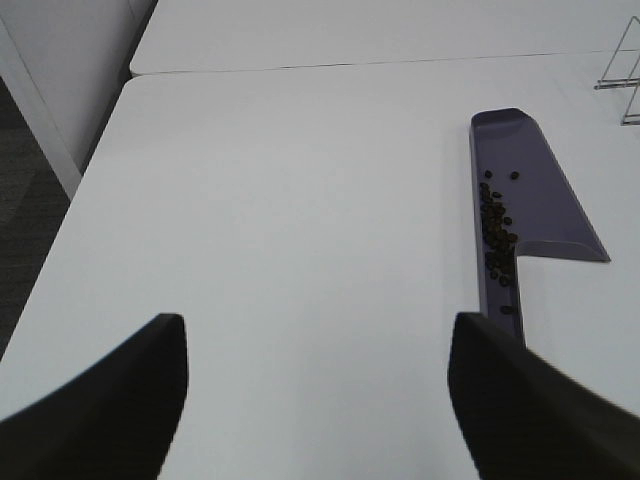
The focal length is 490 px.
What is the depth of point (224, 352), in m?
0.401
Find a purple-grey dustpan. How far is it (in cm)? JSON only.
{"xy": [534, 201], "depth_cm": 50.0}
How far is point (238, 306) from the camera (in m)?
0.429
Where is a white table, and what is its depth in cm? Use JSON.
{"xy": [280, 201], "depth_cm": 51.0}
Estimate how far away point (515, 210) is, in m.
0.492
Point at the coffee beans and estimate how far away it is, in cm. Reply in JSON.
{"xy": [495, 234], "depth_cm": 46.9}
